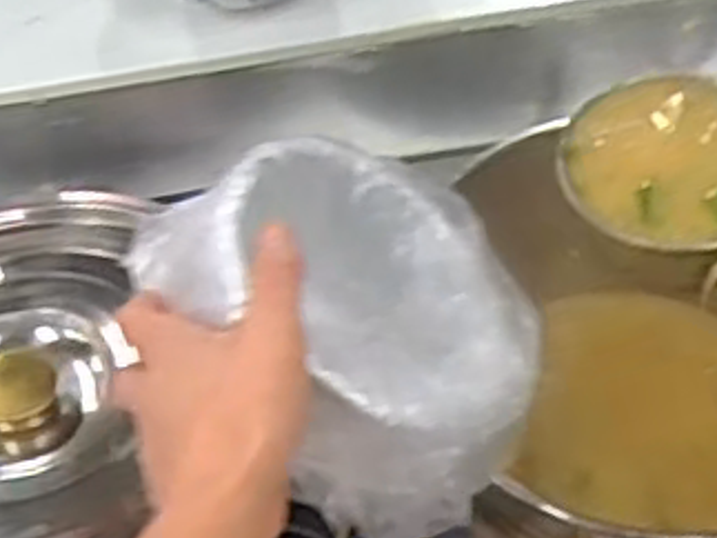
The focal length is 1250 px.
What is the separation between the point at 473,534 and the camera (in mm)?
761

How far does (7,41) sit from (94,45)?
75 mm

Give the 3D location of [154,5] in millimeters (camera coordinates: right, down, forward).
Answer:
(-152, -195, 921)

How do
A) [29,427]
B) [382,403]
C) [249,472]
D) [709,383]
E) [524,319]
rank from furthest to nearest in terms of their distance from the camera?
1. [709,383]
2. [29,427]
3. [524,319]
4. [382,403]
5. [249,472]

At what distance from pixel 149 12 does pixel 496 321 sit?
0.429 meters

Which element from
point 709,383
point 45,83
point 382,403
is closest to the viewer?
point 382,403

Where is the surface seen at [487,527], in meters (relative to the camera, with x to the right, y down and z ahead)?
(0.077, 0.155, 0.762)

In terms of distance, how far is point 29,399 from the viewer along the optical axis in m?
0.766

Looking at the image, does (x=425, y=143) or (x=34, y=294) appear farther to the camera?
(x=425, y=143)

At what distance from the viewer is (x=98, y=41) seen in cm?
89.4

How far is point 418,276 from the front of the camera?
63.8 centimetres

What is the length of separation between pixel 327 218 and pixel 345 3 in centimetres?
29.4

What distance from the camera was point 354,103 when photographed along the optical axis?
101.8 cm

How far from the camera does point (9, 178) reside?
103.3 centimetres

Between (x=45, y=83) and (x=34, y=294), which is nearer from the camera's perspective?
(x=34, y=294)

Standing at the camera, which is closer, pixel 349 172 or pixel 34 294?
pixel 349 172

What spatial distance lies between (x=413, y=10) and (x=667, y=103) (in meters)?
0.252

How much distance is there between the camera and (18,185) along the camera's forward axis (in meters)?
1.035

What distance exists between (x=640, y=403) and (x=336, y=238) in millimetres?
404

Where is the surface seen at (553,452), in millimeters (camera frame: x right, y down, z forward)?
(146, 136, 945)

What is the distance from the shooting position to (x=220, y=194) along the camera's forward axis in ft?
1.914

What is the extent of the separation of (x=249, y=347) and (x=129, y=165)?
0.542 metres

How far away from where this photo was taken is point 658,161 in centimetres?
67.1
